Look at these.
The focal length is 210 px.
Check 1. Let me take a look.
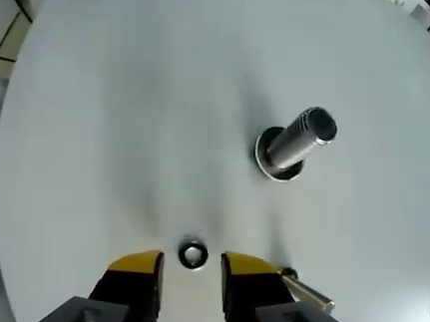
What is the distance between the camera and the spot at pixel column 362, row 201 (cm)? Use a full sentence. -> The range from the camera to the spot at pixel column 362, row 201 is 15cm.
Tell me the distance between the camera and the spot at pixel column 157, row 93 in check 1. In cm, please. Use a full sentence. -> From where the picture was taken, the spot at pixel column 157, row 93 in check 1 is about 15cm away.
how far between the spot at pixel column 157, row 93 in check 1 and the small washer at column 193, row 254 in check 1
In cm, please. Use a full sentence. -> A straight line from the spot at pixel column 157, row 93 in check 1 to the small washer at column 193, row 254 in check 1 would be 12cm long.
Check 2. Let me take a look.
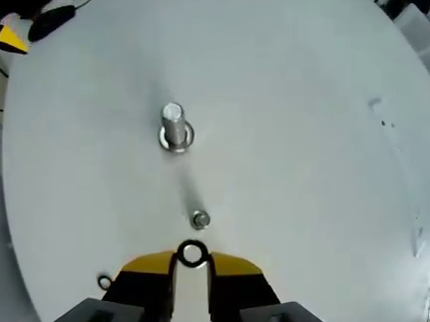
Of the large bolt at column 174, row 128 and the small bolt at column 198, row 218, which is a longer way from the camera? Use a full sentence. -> Comparing the small bolt at column 198, row 218 and the large bolt at column 174, row 128, the more distant object is the small bolt.
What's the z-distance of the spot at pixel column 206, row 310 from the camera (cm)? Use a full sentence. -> The spot at pixel column 206, row 310 appears at a camera distance of 18cm.
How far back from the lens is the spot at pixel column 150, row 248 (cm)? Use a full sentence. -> The z-distance from the camera to the spot at pixel column 150, row 248 is 19cm.
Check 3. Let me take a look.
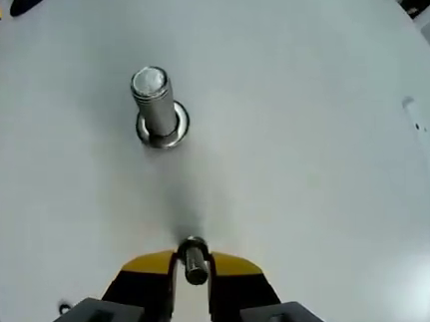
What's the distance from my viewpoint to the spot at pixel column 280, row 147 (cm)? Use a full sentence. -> Relative to the camera, the spot at pixel column 280, row 147 sits at a depth of 16cm.
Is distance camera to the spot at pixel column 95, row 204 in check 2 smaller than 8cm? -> no
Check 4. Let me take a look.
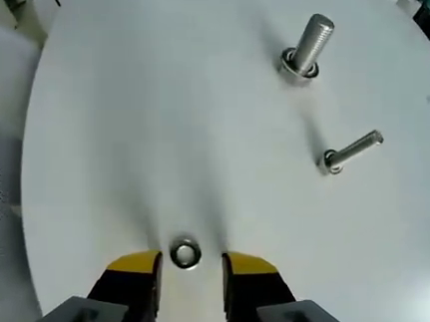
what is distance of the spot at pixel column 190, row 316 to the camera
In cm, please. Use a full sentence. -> The spot at pixel column 190, row 316 sits 11cm from the camera.
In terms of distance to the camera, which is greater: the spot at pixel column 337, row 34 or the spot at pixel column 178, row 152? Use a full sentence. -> In this photo, of the spot at pixel column 337, row 34 and the spot at pixel column 178, row 152, the more distant one is the spot at pixel column 337, row 34.
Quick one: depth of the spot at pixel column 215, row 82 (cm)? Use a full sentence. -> From the viewpoint of this photo, the spot at pixel column 215, row 82 is 16cm away.
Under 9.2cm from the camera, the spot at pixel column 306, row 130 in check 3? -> no
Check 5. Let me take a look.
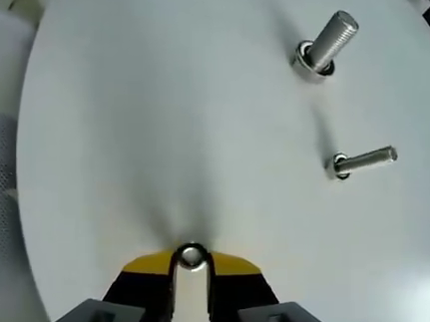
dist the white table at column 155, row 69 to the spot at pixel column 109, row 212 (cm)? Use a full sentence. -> The actual distance between the white table at column 155, row 69 and the spot at pixel column 109, row 212 is close to 11cm.
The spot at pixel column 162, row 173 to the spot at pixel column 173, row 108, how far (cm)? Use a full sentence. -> The spot at pixel column 162, row 173 and the spot at pixel column 173, row 108 are 4cm apart.
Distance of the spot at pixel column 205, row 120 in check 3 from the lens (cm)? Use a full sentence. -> The camera is separated from the spot at pixel column 205, row 120 in check 3 by 16cm.
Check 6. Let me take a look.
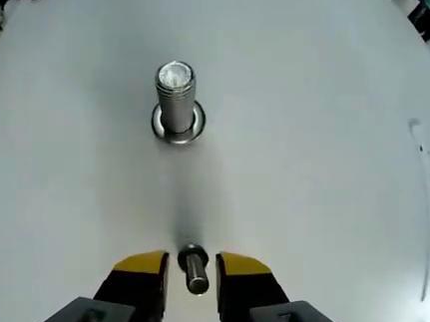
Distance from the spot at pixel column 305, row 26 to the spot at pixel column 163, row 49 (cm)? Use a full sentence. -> In the real scene, the spot at pixel column 163, row 49 and the spot at pixel column 305, row 26 are separated by 18cm, point to point.
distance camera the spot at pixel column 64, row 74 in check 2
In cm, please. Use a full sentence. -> The range from the camera to the spot at pixel column 64, row 74 in check 2 is 23cm.
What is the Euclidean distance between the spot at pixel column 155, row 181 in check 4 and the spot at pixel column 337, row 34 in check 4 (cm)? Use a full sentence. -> The distance of the spot at pixel column 155, row 181 in check 4 from the spot at pixel column 337, row 34 in check 4 is about 29cm.
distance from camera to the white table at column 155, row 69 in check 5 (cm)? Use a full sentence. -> The range from the camera to the white table at column 155, row 69 in check 5 is 14cm.
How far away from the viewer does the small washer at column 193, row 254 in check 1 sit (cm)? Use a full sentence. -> From the lens, the small washer at column 193, row 254 in check 1 is about 13cm away.
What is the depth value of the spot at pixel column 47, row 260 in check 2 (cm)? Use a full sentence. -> From the lens, the spot at pixel column 47, row 260 in check 2 is about 17cm away.
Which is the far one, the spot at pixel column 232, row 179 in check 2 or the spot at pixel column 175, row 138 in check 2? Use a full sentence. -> Of the spot at pixel column 232, row 179 in check 2 and the spot at pixel column 175, row 138 in check 2, the one sitting further away is the spot at pixel column 232, row 179 in check 2.
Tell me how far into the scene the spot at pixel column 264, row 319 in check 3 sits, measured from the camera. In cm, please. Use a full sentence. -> The range from the camera to the spot at pixel column 264, row 319 in check 3 is 6cm.
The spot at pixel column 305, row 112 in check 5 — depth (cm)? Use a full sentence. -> The camera sees the spot at pixel column 305, row 112 in check 5 at a depth of 15cm.
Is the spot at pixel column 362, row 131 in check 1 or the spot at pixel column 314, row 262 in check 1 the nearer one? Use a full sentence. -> The nearer to the camera, of the spot at pixel column 362, row 131 in check 1 and the spot at pixel column 314, row 262 in check 1, is the spot at pixel column 314, row 262 in check 1.
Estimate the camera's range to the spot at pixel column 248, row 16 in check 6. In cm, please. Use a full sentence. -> The spot at pixel column 248, row 16 in check 6 has a depth from the camera of 20cm.
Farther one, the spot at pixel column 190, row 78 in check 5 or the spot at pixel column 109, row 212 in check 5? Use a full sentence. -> Comparing the spot at pixel column 109, row 212 in check 5 and the spot at pixel column 190, row 78 in check 5, the more distant object is the spot at pixel column 190, row 78 in check 5.
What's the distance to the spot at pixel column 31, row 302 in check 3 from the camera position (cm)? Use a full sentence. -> Measured from the camera, the spot at pixel column 31, row 302 in check 3 is 10cm away.
